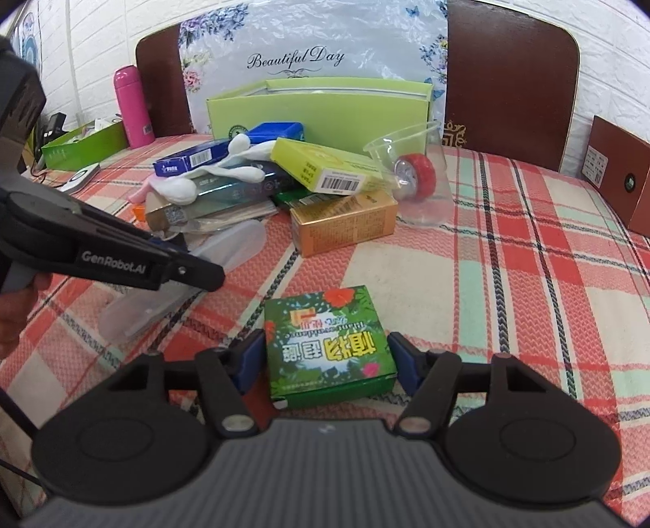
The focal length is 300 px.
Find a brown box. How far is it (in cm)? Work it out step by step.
Position in the image: (326, 226)
Edges: (292, 234), (396, 209)
Span in the image = √((396 − 292)² + (234 − 209)²) = 107 px
True span ≈ 8.4 cm
Depth = focal length × true span ÷ span in the image = 300 × 8.4 ÷ 107 = 23.6 cm
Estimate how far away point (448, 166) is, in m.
0.345
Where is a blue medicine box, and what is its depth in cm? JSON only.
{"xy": [213, 151], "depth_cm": 30.7}
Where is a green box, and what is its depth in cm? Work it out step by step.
Position in the image: (328, 352)
Edges: (267, 356), (385, 337)
Span in the image = √((385 − 267)² + (356 − 337)²) = 120 px
True span ≈ 5.3 cm
Depth = focal length × true span ÷ span in the image = 300 × 5.3 ÷ 120 = 13.2 cm
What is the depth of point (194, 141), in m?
0.495
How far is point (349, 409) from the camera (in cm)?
12.4
